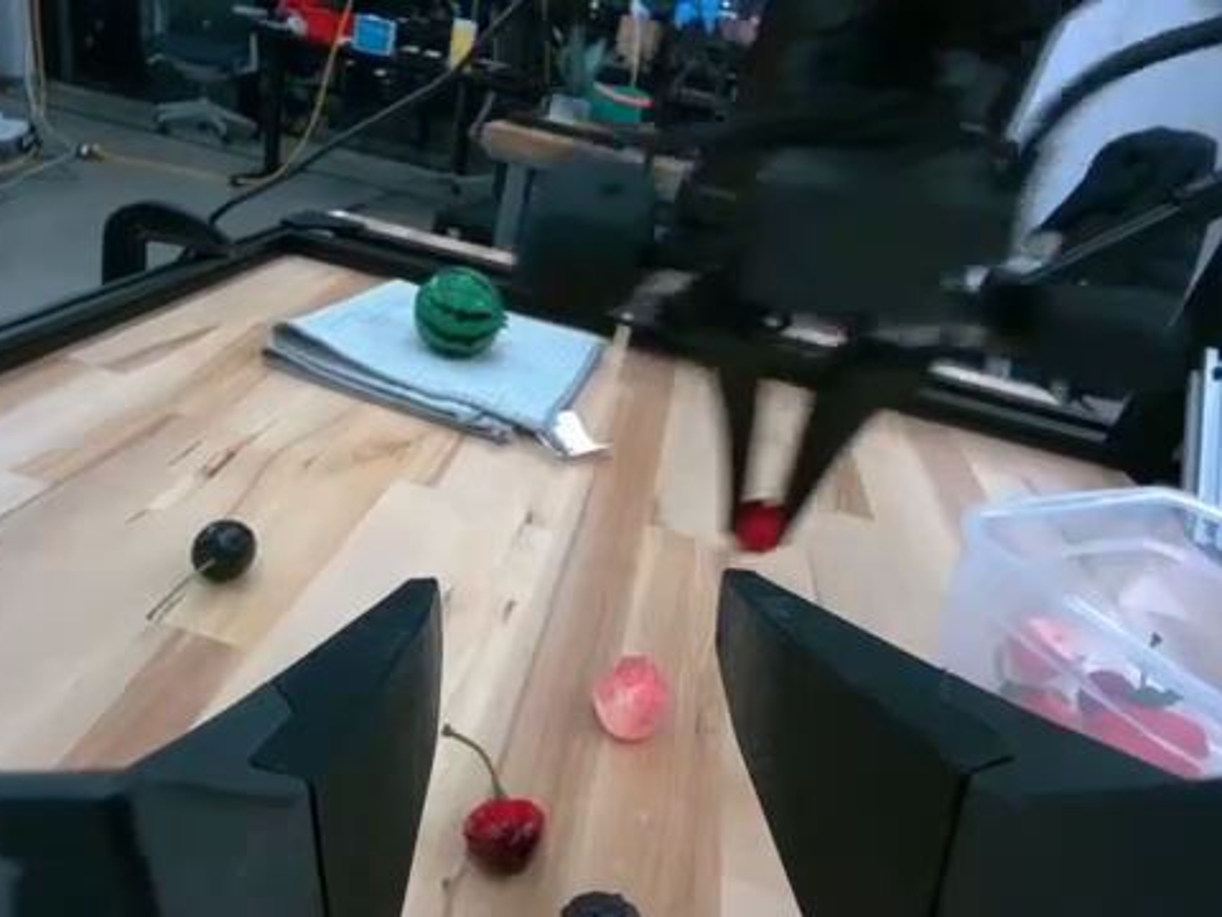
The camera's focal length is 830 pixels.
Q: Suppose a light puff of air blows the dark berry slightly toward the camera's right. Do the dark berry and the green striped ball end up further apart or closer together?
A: closer together
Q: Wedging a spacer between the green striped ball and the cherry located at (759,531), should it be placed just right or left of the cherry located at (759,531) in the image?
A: left
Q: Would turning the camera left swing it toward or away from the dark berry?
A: toward
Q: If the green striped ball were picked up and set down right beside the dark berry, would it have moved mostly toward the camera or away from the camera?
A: toward the camera
